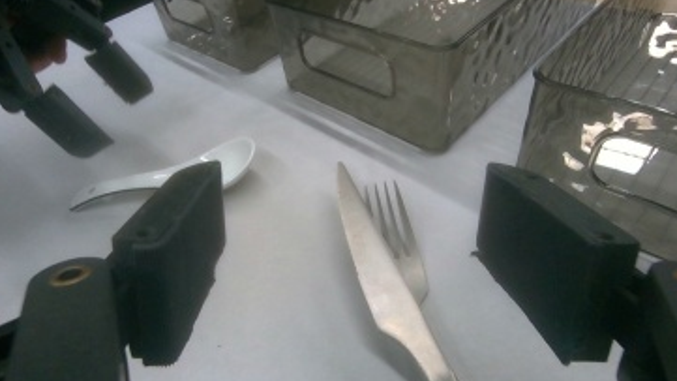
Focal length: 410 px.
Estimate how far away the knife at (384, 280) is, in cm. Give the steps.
Physical span ≈ 1.8 cm
Edges: (363, 291), (398, 273)
Span in the image = sqrt((398 - 363)^2 + (291 - 273)^2) = 39 px
Depth = focal length * physical span / span in the image = 410 * 1.8 / 39 = 18.9 cm
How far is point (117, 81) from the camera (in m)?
0.279
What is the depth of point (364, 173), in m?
0.260
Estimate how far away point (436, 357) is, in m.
0.161
